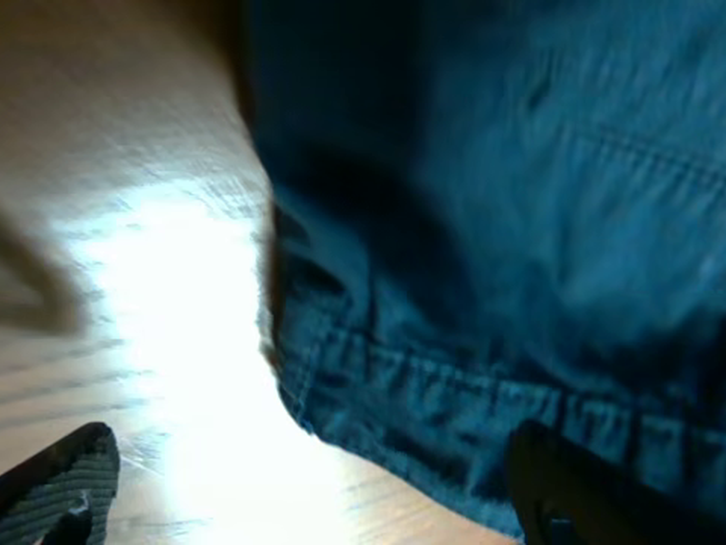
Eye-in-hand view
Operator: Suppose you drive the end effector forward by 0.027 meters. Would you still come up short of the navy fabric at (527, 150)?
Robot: yes
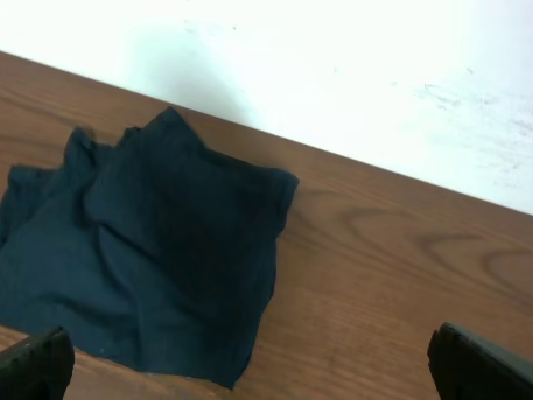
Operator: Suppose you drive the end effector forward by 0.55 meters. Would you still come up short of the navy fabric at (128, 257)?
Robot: no
